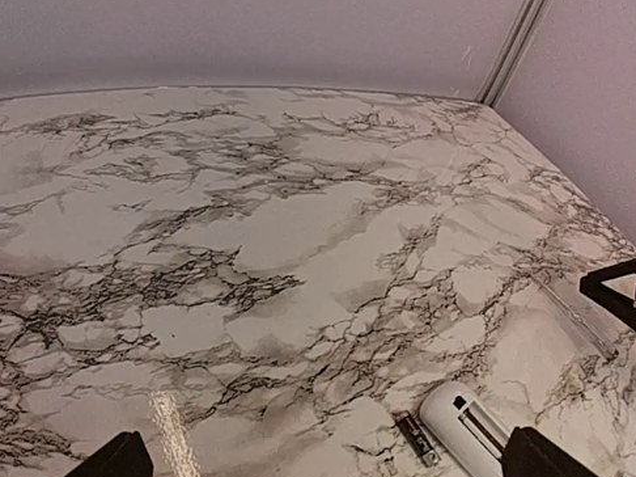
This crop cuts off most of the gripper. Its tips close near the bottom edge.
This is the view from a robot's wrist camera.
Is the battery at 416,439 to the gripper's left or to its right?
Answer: right
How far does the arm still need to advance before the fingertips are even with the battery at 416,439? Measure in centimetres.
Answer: 12.0
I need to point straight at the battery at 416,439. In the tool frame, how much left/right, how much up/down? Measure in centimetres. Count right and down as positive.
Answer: (5.9, 14.2)
